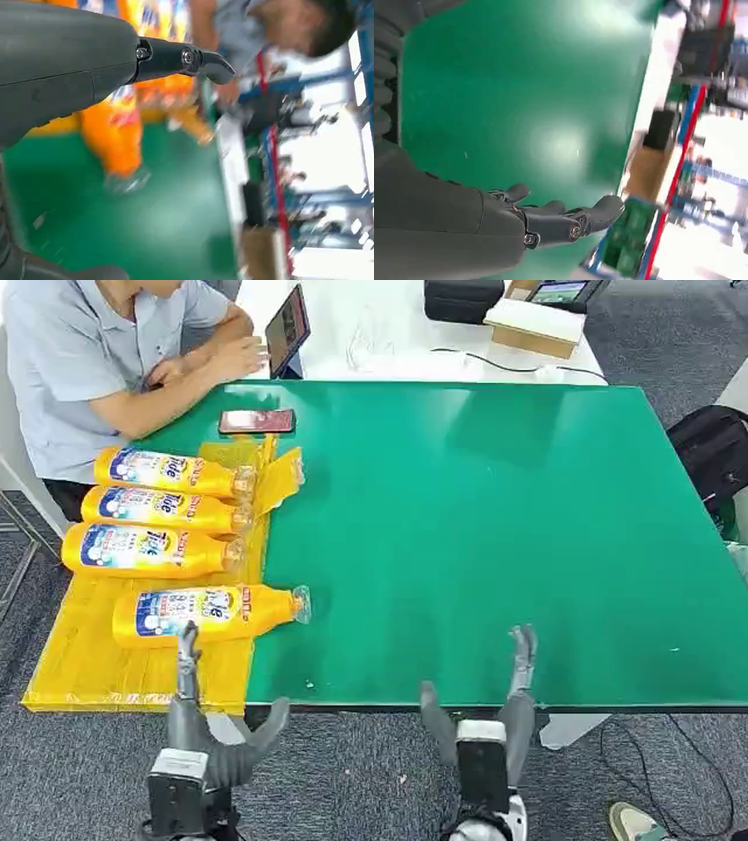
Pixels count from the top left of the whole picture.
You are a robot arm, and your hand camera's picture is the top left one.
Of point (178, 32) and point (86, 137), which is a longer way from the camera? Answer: point (178, 32)
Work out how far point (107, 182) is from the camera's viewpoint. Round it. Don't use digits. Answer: thirty-seven centimetres
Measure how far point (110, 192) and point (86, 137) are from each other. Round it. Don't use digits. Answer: ten centimetres
